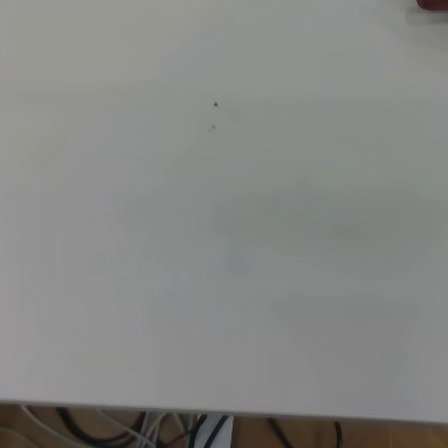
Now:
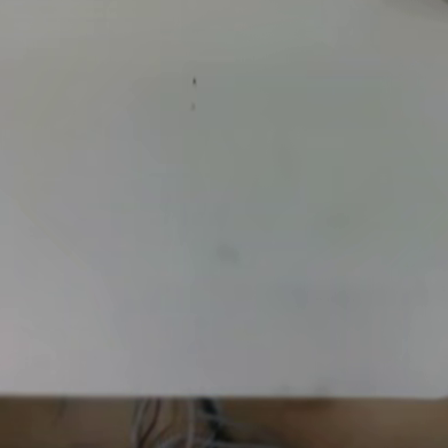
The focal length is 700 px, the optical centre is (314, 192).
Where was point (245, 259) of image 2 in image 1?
[257, 276]
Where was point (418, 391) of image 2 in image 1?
[436, 418]
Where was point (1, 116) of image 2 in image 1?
[22, 132]
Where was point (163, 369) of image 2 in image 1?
[165, 386]
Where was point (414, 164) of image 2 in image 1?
[431, 188]
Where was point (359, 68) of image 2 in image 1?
[377, 97]
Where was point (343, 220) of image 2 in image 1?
[358, 240]
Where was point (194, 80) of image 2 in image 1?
[214, 104]
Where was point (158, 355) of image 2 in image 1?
[161, 372]
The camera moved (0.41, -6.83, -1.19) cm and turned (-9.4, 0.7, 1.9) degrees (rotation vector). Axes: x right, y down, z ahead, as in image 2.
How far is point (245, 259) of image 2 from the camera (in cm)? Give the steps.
Same point in image 1: (257, 276)
Lens distortion: small
Corrected for the turn = (257, 276) rotated by (9.4, -0.7, -1.9) degrees = (250, 163)
Disparity in y = 163 − 259 = -96 px
Pixels from centre = 163 − 192 = -29 px
Depth = (focal length × move down − pixels from centre × move ahead) / disparity = (700 × (-6.83) − (-29) × (-1.19)) / (-96) = (-4781 − 34.51) / (-96) = -4815.51 / (-96) = 50.2 cm
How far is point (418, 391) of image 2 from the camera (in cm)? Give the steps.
Same point in image 1: (436, 418)
Lens distortion: small
Corrected for the turn = (436, 418) rotated by (9.4, -0.7, -1.9) degrees = (428, 292)
Disparity in y = 292 − 391 = -99 px
Pixels from centre = 292 − 192 = 100 px
Depth = (focal length × move down − pixels from centre × move ahead) / disparity = (700 × (-6.83) − 100 × (-1.19)) / (-99) = (-4781 − (-119)) / (-99) = -4662 / (-99) = 47.1 cm
